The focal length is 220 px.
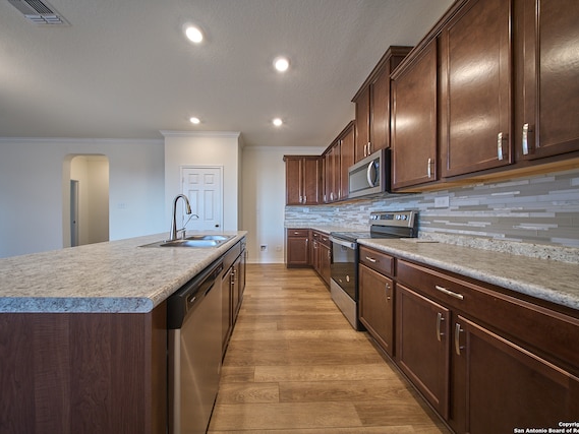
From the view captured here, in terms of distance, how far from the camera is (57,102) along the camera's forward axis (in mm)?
2810

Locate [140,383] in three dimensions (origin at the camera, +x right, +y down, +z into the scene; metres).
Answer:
(-0.40, 0.45, 0.57)

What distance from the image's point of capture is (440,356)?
3.68ft

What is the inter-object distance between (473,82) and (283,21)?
55.5 inches

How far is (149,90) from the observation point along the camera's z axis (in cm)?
261

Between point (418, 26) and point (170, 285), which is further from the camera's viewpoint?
point (418, 26)

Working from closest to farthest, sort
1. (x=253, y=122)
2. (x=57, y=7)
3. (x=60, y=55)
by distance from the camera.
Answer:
(x=57, y=7)
(x=60, y=55)
(x=253, y=122)

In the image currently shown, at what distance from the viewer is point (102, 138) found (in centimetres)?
426

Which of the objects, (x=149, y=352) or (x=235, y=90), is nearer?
(x=149, y=352)

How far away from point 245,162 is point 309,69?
285 cm

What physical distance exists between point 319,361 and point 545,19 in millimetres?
2125

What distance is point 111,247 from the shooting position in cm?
133

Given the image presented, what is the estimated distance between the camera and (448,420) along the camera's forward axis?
1086 mm

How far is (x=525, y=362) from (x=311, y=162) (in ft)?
13.7

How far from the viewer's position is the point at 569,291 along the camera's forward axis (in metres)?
0.70

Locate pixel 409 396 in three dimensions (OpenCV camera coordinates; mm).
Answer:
(707, 1079, 1380)

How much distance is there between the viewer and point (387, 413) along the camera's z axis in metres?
1.26

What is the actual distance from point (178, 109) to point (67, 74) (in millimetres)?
1168

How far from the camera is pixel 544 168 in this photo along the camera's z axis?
1.10 m

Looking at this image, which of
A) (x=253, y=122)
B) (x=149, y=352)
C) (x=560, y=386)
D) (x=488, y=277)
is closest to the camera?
(x=149, y=352)

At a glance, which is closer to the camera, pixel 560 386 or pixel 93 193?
pixel 560 386

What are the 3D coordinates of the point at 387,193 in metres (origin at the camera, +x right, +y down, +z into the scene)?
(0.90, -0.22, 2.16)

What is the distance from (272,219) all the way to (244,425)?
396 centimetres
